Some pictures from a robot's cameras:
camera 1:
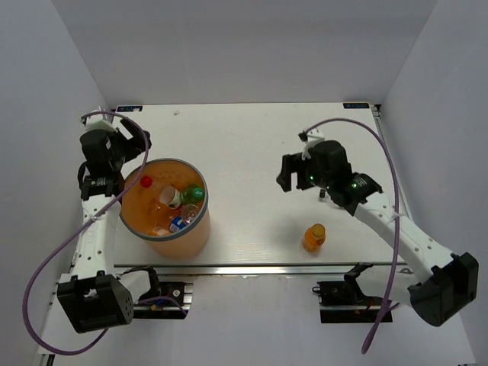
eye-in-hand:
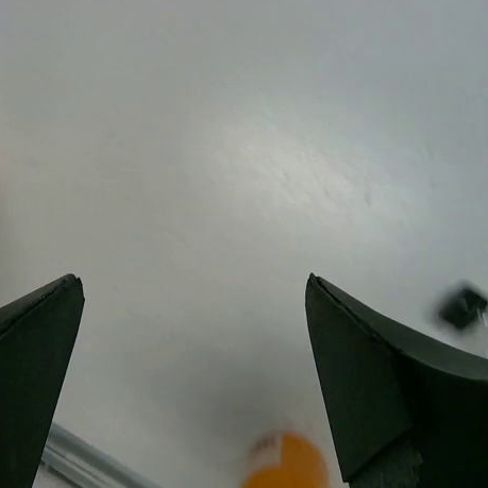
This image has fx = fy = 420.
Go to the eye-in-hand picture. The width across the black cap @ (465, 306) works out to 33 mm.
